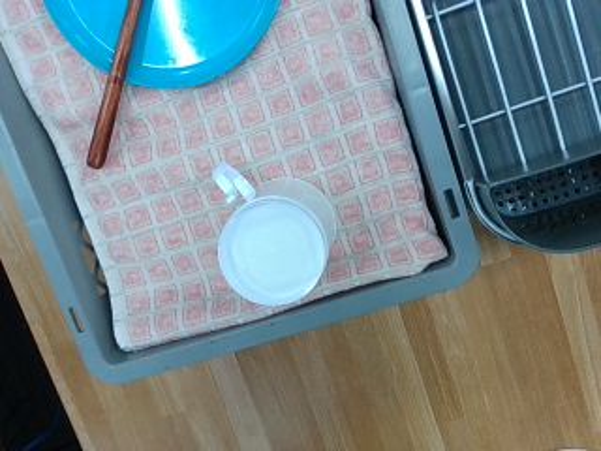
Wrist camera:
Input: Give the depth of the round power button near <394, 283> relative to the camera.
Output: I don't see the round power button anywhere in the frame.
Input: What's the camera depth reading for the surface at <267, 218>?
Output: Estimated at 34.5 cm.
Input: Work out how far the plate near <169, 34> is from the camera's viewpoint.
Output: The camera is 40.0 cm from the plate near <169, 34>.
